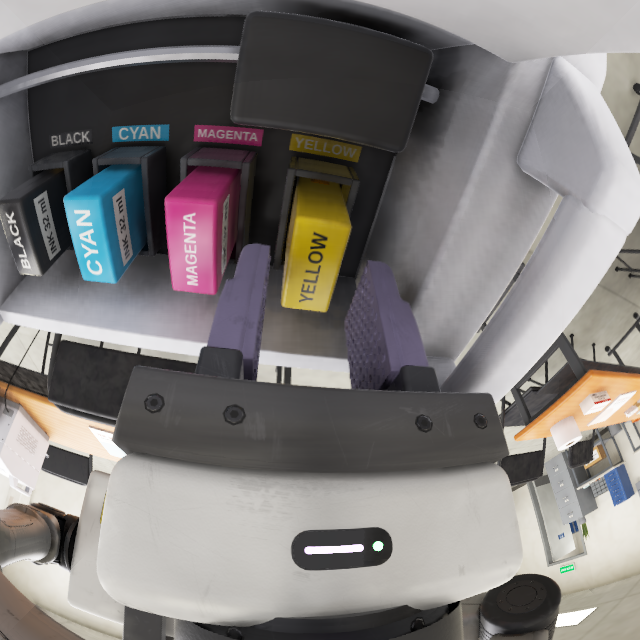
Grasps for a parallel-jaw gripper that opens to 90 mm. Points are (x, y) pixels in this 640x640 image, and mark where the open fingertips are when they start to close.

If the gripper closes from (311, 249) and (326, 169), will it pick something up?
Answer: No

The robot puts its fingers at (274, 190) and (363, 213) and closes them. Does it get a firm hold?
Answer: Yes

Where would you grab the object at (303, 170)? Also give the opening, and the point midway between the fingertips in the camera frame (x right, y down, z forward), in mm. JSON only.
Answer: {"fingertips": [[268, 227], [355, 240]], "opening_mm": 47, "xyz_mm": [-4, -45, 156]}

